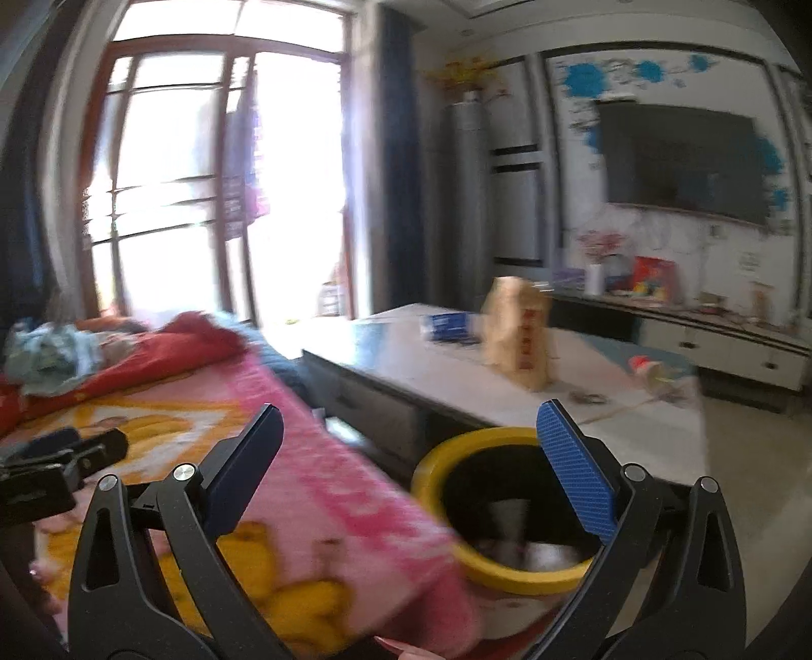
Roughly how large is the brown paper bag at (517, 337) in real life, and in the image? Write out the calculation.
True span ≈ 25.4 cm
Edge pixels: (514, 276), (520, 384)
Span in the image = sqrt((520 - 514)^2 + (384 - 276)^2) = 108 px
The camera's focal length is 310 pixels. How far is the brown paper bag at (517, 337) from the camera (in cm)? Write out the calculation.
Depth = focal length * true span / span in the image = 310 * 25.4 / 108 = 72.9 cm
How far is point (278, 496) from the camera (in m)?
0.246
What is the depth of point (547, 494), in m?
0.383
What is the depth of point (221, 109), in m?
1.218
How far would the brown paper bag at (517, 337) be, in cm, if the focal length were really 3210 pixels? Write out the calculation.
Depth = focal length * true span / span in the image = 3210 * 25.4 / 108 = 754.9 cm
